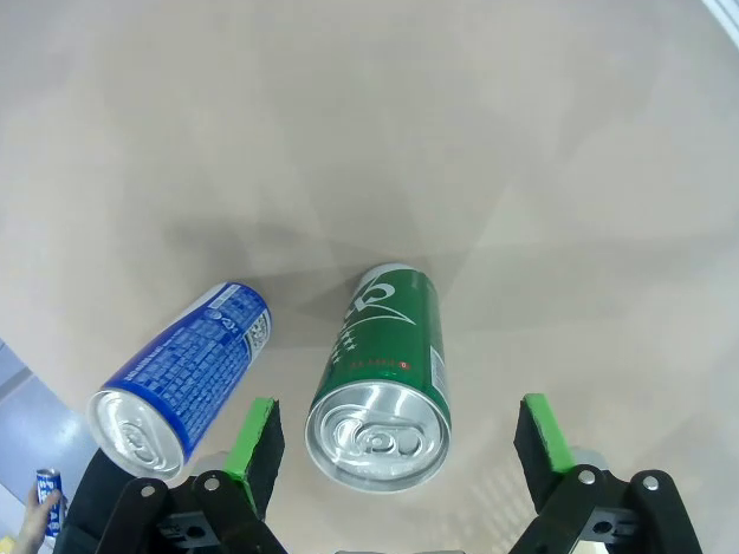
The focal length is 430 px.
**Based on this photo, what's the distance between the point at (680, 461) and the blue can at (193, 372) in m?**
about 0.397 m

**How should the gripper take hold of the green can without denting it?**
Grip its sides gently and evenly.

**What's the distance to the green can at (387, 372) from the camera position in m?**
about 0.140 m

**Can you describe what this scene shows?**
Two drink cans, one green and one blue, stand on a pale, plain surface, with the black, green-tipped jaws of a gripper reaching in from the bottom edge. In the lower left corner, a hand holds another blue can beyond the edge of the surface.

